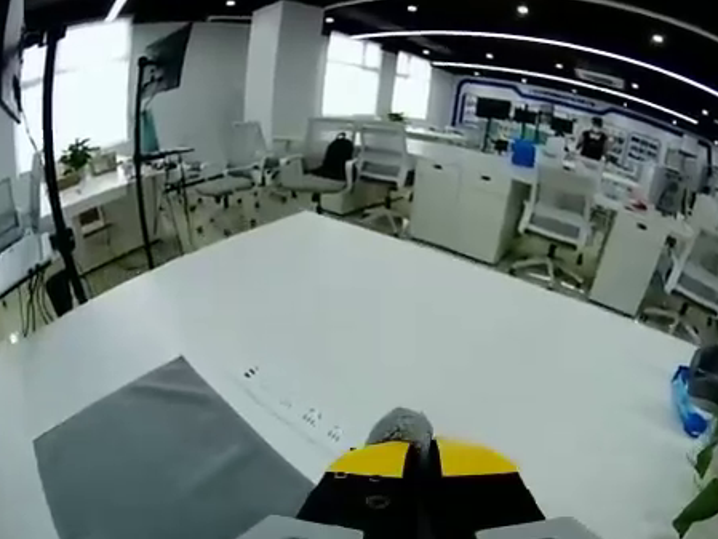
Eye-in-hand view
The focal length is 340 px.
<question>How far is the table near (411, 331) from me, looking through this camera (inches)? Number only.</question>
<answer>22.9</answer>
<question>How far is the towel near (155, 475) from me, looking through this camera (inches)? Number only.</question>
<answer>11.9</answer>
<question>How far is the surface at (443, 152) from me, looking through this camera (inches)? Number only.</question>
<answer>111.3</answer>
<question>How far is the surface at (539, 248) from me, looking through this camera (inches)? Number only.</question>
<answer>106.9</answer>
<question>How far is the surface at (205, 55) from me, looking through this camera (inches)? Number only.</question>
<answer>145.3</answer>
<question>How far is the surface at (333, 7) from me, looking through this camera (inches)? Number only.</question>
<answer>149.4</answer>
